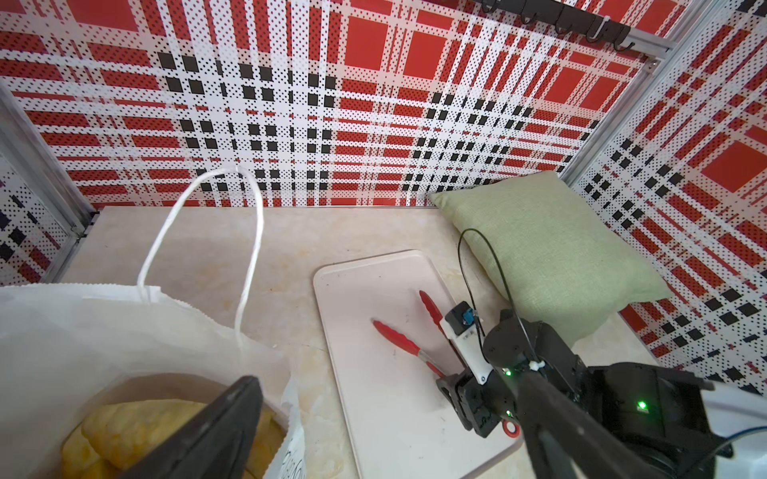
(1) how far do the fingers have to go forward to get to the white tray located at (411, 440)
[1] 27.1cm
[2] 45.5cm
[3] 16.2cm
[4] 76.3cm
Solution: [3]
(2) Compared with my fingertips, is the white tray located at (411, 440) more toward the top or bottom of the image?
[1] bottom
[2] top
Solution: [1]
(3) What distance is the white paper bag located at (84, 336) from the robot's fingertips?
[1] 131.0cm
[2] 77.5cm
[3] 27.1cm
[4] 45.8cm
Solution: [3]
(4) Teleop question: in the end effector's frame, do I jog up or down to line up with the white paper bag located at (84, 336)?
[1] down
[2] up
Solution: [1]
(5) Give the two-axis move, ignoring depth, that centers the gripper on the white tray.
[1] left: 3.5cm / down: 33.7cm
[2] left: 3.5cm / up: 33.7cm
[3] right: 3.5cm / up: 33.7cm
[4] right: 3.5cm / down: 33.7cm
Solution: [4]
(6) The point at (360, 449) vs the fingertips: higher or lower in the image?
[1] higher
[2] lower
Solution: [2]
